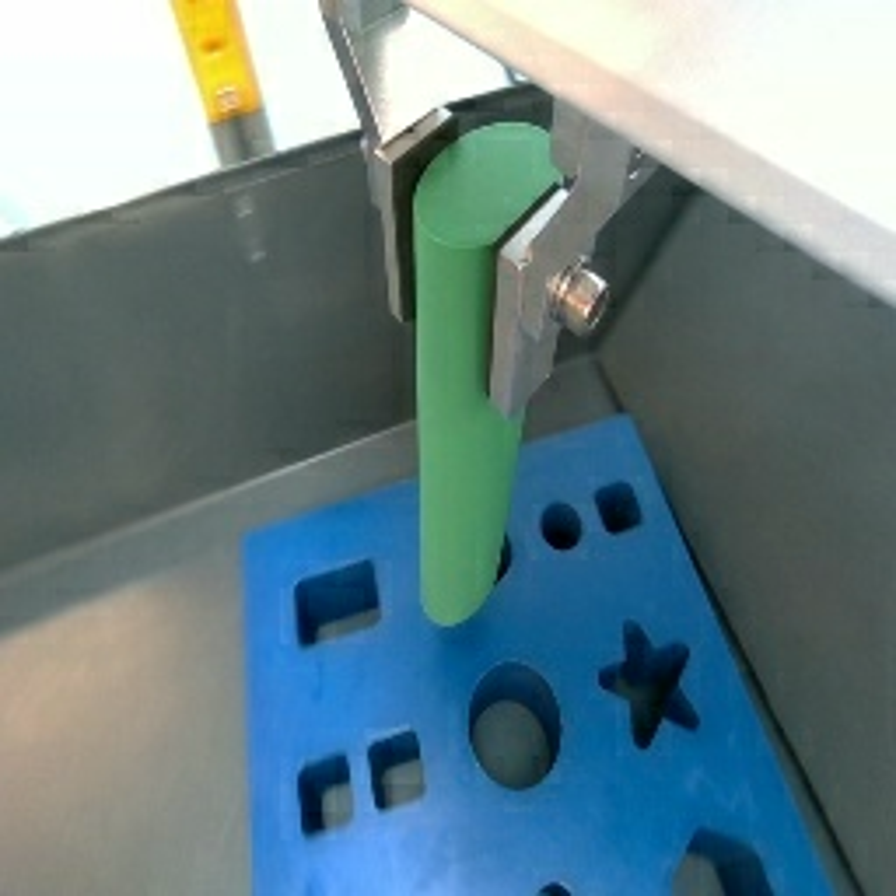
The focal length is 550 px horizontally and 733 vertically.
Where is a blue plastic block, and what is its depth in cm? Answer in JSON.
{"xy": [663, 757], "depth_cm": 24.1}
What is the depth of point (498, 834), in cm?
23.1
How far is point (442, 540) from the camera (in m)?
0.20
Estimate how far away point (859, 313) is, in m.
0.28
